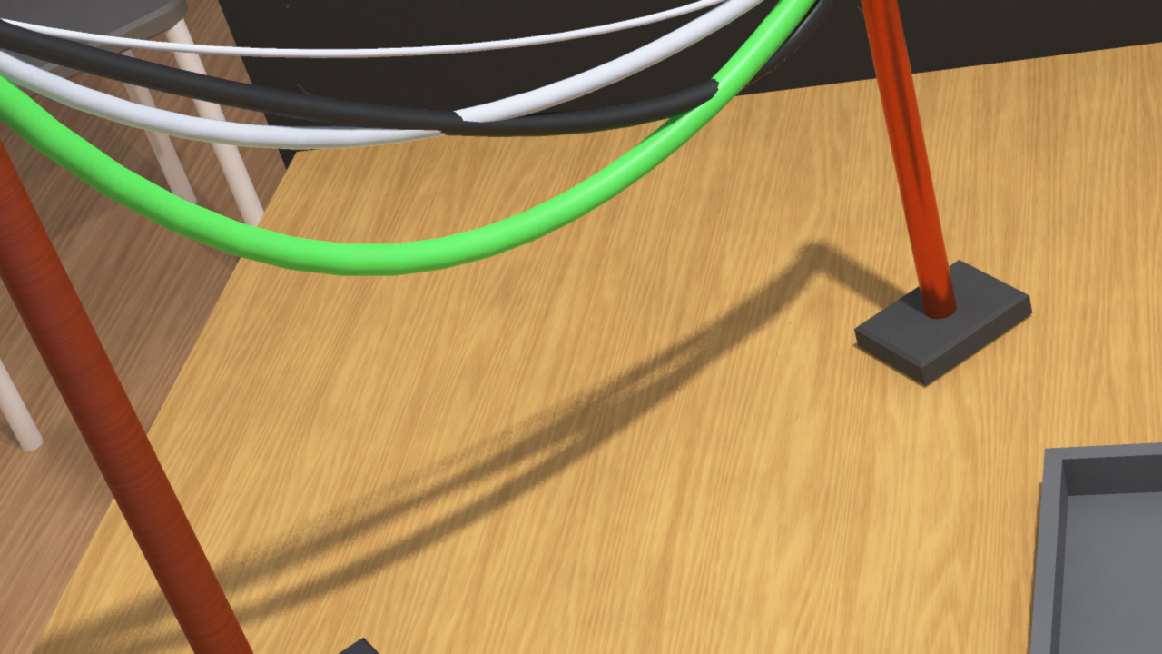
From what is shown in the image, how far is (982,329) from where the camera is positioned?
102.0 cm

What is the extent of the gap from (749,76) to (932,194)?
0.136 meters

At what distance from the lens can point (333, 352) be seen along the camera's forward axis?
117.2 centimetres

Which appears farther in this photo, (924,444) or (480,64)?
(480,64)

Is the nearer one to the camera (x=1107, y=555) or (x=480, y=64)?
(x=1107, y=555)

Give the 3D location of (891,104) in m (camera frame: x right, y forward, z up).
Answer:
(0.143, 0.960, 0.102)

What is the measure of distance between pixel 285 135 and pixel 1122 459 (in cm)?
38.6

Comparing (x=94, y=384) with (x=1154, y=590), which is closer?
(x=94, y=384)

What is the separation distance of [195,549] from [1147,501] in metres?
0.407

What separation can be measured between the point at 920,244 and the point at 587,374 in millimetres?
194

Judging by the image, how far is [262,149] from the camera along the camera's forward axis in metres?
3.159

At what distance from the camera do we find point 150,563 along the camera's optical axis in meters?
0.833

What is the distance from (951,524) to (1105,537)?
0.227 ft

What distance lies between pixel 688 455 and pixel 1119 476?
212mm

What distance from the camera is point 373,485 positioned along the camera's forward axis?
41.96 inches

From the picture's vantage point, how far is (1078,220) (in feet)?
3.579

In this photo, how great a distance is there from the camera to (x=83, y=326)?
2.527 ft

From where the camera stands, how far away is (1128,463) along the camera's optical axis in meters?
0.906

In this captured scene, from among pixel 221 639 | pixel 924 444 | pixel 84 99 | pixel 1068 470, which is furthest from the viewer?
pixel 924 444

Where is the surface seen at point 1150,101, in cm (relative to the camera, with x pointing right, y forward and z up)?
(31.6, 116.2, 12.5)

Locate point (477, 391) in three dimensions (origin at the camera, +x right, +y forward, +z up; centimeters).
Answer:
(-5.5, 110.7, -3.4)

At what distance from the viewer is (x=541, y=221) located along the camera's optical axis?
87.3 cm

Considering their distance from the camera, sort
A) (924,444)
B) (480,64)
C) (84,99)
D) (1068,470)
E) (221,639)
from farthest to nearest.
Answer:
(480,64) → (924,444) → (1068,470) → (221,639) → (84,99)
